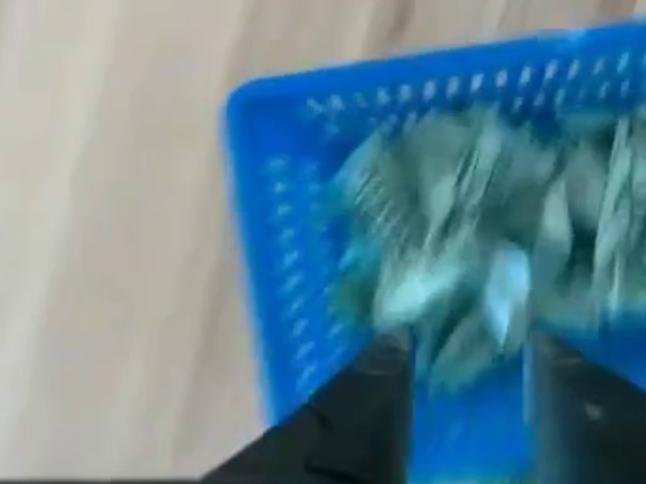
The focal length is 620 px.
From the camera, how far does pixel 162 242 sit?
0.758 ft

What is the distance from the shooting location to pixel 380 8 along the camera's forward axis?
0.693 feet

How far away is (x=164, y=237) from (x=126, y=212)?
0.016 m

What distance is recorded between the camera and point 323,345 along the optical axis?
18.1 cm

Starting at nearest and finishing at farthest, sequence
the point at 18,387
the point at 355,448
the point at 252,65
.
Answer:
the point at 355,448, the point at 252,65, the point at 18,387

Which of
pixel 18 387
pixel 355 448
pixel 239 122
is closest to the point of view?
pixel 355 448

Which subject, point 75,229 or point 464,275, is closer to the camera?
point 464,275

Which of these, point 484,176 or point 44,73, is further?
point 44,73

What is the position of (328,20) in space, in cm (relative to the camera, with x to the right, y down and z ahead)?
(0.3, -7.6, 21.5)

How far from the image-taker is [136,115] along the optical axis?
9.08 inches

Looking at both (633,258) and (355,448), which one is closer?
(355,448)

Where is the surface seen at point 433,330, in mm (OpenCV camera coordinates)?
(33, 26, 179)

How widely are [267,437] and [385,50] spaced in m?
0.169

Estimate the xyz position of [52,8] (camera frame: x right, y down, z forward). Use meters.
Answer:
(-0.094, -0.082, 0.235)

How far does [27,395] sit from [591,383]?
0.223m

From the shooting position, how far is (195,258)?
0.229 m

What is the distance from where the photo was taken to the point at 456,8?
0.676 ft

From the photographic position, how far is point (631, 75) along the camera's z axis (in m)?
0.162

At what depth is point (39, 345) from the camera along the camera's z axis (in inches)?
9.55

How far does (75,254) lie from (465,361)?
146 mm

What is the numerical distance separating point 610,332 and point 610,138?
64mm

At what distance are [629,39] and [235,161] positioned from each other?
106 mm

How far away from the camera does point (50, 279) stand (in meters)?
0.240
